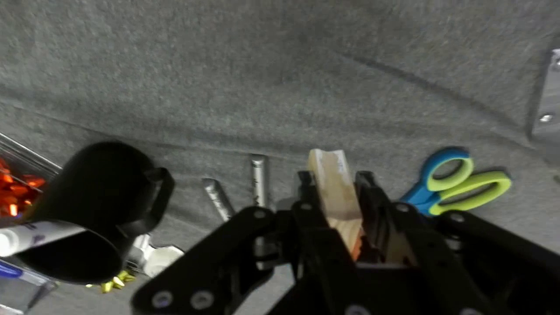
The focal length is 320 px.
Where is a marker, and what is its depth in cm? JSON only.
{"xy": [24, 236], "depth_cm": 20.9}
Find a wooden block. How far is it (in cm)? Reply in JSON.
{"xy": [327, 163], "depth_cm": 16.6}
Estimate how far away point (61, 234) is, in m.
0.235
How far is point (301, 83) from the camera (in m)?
0.261
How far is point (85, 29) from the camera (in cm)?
23.9
